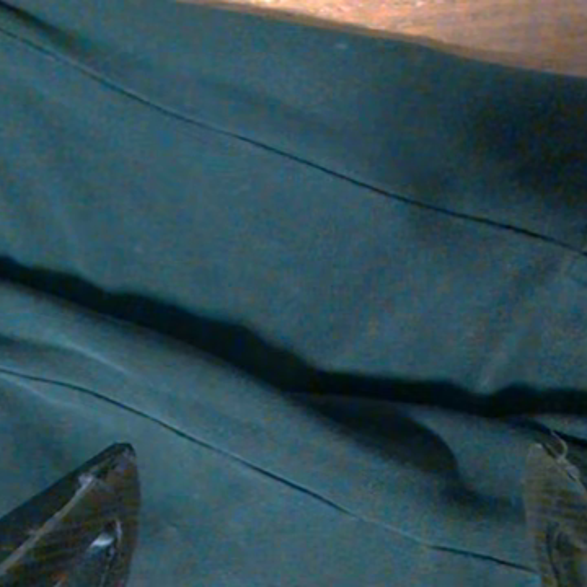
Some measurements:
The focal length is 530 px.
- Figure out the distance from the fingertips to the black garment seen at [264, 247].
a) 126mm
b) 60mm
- a) 126mm
